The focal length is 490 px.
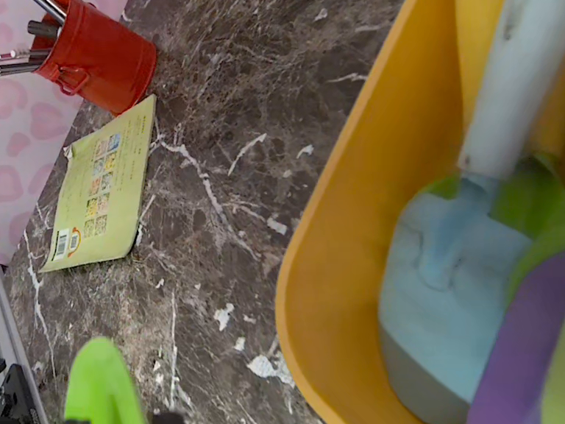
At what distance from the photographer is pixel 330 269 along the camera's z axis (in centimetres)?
26.5

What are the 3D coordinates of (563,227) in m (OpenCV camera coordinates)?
(0.088, 0.003, 0.209)

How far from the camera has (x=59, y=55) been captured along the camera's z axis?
0.451 metres

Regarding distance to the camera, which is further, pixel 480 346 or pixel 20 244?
pixel 20 244

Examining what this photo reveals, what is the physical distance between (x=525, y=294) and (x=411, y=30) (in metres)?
0.114

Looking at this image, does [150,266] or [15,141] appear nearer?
[150,266]

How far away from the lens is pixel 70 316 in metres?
0.493

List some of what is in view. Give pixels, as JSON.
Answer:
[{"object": "blade", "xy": [107, 389]}]

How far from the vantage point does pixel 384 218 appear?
0.274 metres

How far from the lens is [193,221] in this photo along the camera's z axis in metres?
0.408

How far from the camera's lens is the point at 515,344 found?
20.8cm

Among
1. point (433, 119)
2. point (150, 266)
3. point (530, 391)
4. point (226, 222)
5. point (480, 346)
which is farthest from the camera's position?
point (150, 266)

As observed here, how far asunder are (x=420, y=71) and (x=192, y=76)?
0.264 m

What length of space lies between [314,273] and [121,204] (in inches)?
11.34

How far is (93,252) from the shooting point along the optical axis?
495 mm

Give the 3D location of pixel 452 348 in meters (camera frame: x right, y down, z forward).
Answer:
(0.061, 0.049, 0.236)

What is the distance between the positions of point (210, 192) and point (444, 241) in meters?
0.209

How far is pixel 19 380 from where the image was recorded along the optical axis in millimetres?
503
